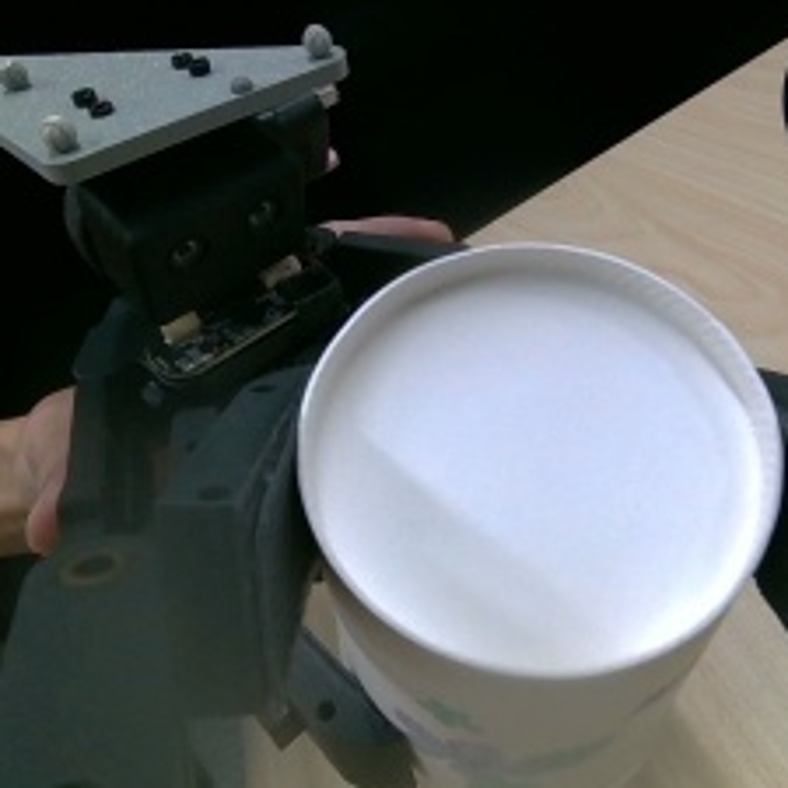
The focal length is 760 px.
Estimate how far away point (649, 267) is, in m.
0.365
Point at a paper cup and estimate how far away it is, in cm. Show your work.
Pixel: (544, 446)
Endpoints: (309, 520), (772, 520)
Size in pixels = 772 − 309 = 463 px
Physical size ≈ 4.7 cm
Distance = focal length × physical size ÷ size in pixels = 760 × 4.7 ÷ 463 = 7.7 cm
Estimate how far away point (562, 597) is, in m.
0.073
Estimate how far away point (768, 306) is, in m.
0.305
